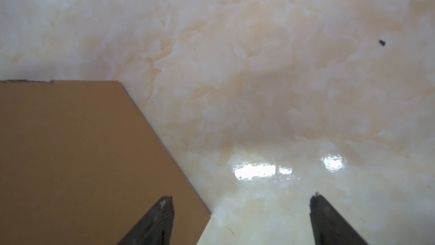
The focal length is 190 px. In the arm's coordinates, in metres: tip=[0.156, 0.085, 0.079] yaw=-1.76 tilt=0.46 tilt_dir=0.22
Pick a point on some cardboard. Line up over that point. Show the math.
Cardboard: at (56, 163)
Where the gripper would land: (257, 156)
Gap right in the picture: about -0.102 m
Gap up in the picture: about 0.015 m (as if seen from straight overhead; perspective puts the point's pixel below the landing spot)
Picture right, in the arm's axes = (cos(yaw), sin(yaw)) = (cos(-1.76), sin(-1.76)) = (-0.188, -0.982)
Picture up, in the arm's axes = (-sin(yaw), cos(yaw)) = (0.982, -0.188)
Move = gap right * picture right + gap up * picture up = -0.102 * (-0.188, -0.982) + 0.015 * (0.982, -0.188) = (0.034, 0.097) m
Target = tip + move = (0.156, 0.085) + (0.034, 0.097) = (0.190, 0.182) m
Length of the move = sqrt(0.034^2 + 0.097^2) = 0.103 m
Lined up already (within 0.02 m)? 0.103 >= 0.02, so no
